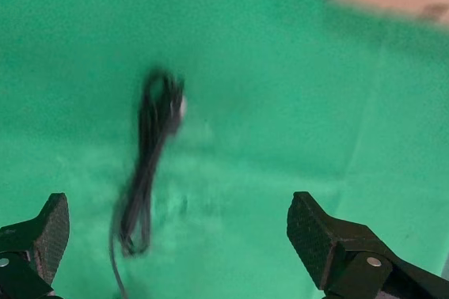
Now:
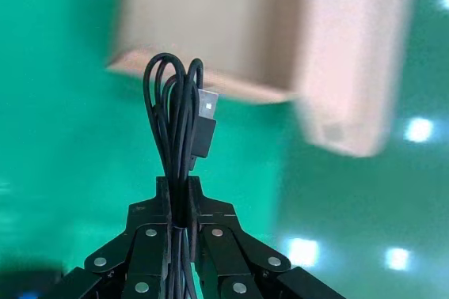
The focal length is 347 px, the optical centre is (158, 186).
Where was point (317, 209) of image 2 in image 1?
out of view
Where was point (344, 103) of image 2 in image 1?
out of view
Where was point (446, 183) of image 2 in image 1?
out of view
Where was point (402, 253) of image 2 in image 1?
out of view
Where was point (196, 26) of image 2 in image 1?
out of view
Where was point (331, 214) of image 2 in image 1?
out of view
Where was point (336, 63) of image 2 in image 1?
out of view
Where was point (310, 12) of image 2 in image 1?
out of view
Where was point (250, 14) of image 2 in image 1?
out of view
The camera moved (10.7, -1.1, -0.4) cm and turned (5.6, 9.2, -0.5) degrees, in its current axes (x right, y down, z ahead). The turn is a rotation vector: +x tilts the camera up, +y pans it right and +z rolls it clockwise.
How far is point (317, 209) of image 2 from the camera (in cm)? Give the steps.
In image 1: out of view, so can't triangulate
Depth ≈ 42.4 cm
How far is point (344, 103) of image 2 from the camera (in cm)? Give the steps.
In image 1: out of view, so can't triangulate
Depth ≈ 42.3 cm
